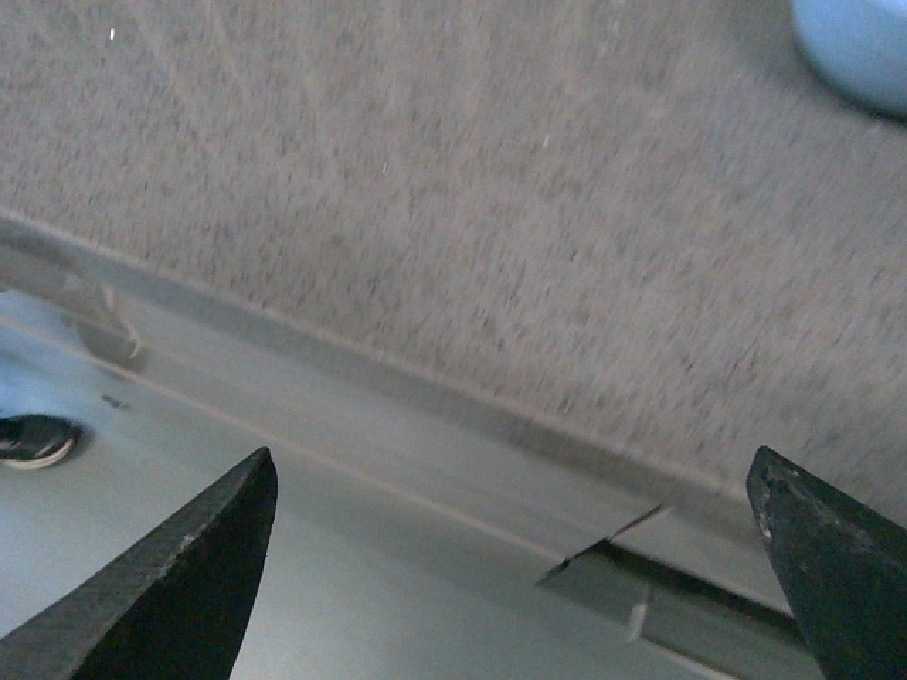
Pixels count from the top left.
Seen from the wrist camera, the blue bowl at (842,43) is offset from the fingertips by 0.150 m right.
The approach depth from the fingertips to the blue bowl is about 0.182 m.
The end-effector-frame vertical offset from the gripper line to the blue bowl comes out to 0.063 m up.
